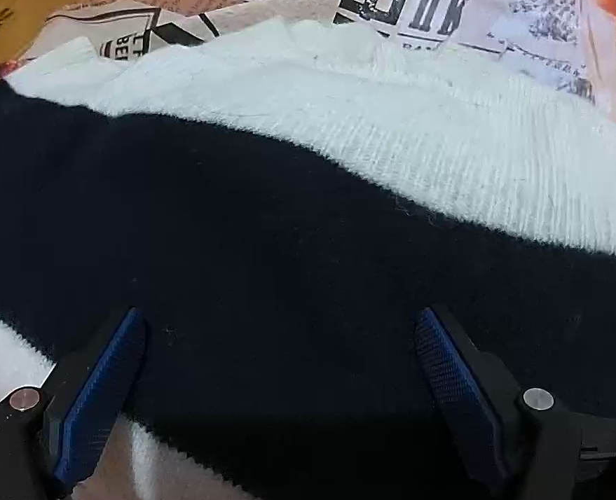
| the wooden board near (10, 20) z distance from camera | 0.45m. |
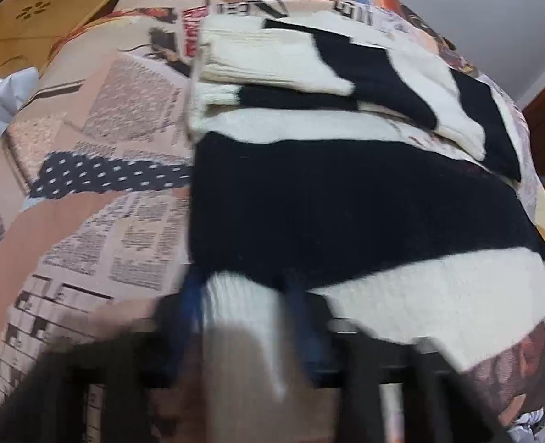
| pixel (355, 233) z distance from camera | 0.14m. |
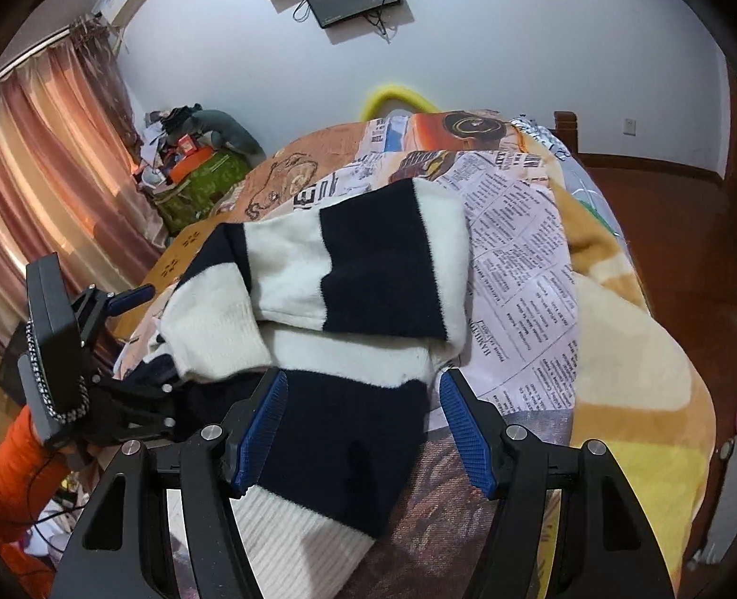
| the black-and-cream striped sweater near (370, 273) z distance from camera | 0.23m. |
